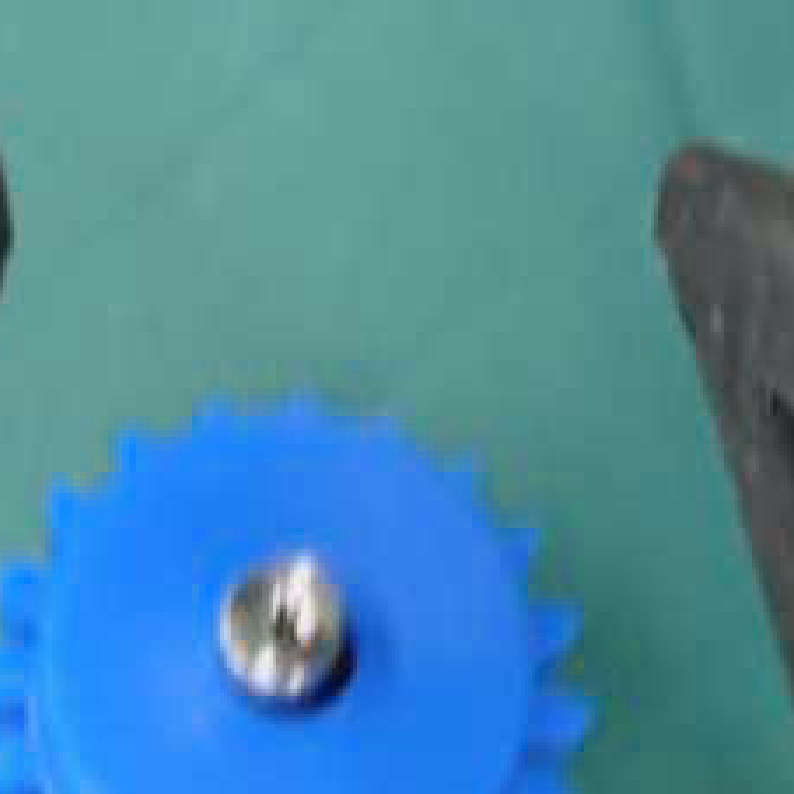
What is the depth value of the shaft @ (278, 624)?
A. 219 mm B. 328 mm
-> A
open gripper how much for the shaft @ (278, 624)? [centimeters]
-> 1.2 cm
